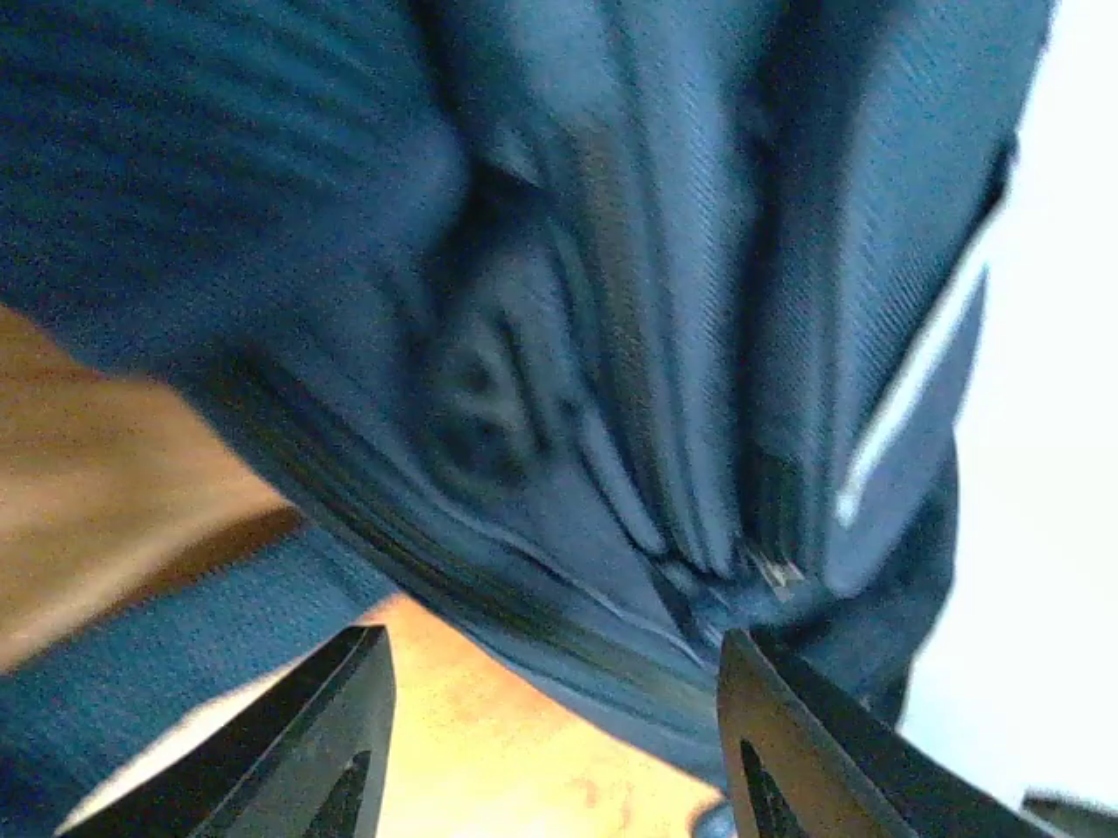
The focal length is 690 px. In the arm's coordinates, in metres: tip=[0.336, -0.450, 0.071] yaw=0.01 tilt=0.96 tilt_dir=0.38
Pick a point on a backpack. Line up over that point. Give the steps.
Backpack: pixel (580, 301)
Spot straight below the gripper: (328, 583)
Gap right in the picture ≈ 0.028 m
Gap up in the picture ≈ 0.052 m
Picture right, in the arm's axes = (cos(yaw), sin(yaw)) = (cos(0.01), sin(0.01)) = (1.000, 0.010)
Picture up, in the arm's axes = (-sin(yaw), cos(yaw)) = (-0.010, 1.000)
Move = gap right · picture right + gap up · picture up = 0.028 · (1.000, 0.010) + 0.052 · (-0.010, 1.000) = (0.027, 0.052) m
New position = tip + move = (0.336, -0.450) + (0.027, 0.052) = (0.363, -0.398) m
Distance to move = √(0.027² + 0.052²) = 0.059 m
Already lined up (within 0.02 m)? 0.059 ≥ 0.02, so no
